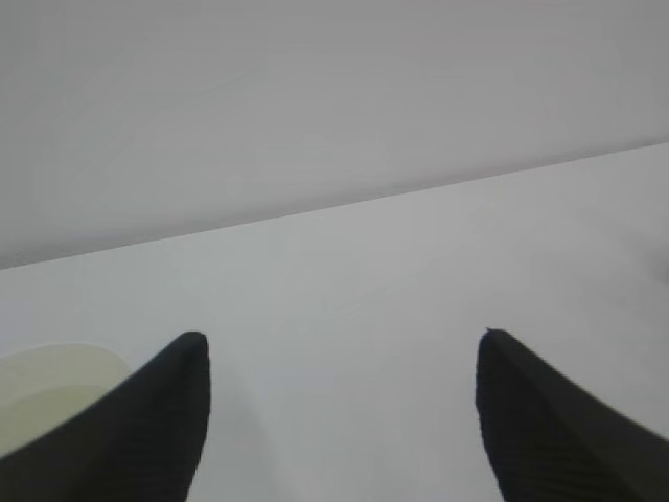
Which is farther from the spot the photo was taken from, the spot at pixel (569, 65) or the spot at pixel (204, 37)?
The spot at pixel (569, 65) is deeper.
Which is farther from the spot the photo was taken from, the spot at pixel (330, 329) or the spot at pixel (262, 61)?
The spot at pixel (262, 61) is deeper.
Which is farther from the spot the photo was taken from, the spot at pixel (441, 103) or the spot at pixel (340, 258)?
The spot at pixel (441, 103) is deeper.
the depth at the spot at pixel (457, 291), in inches?
15 inches, roughly.
